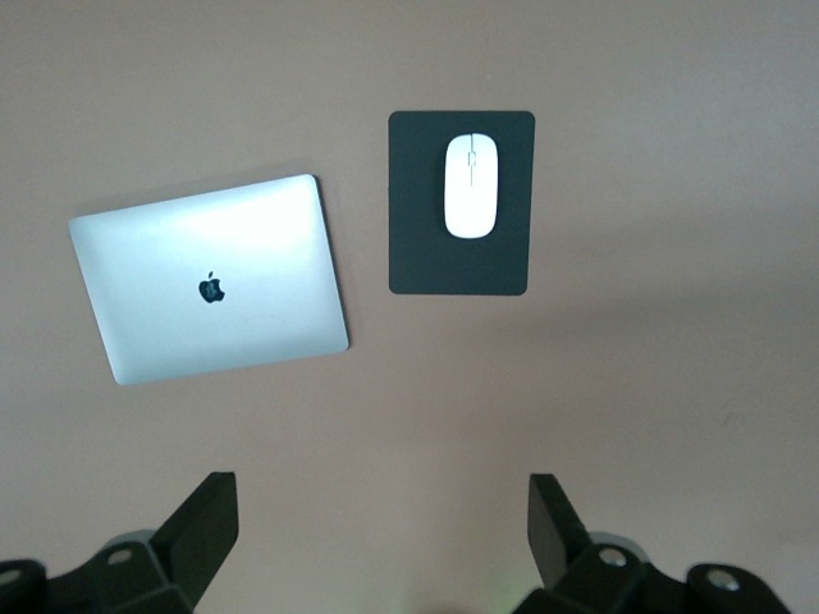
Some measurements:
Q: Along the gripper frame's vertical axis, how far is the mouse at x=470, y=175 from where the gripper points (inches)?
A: Up: 7.0 inches.
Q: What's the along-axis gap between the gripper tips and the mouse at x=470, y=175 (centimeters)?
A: 40.0 centimeters.
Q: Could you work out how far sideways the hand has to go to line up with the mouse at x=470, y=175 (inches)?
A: Right: 2.8 inches.
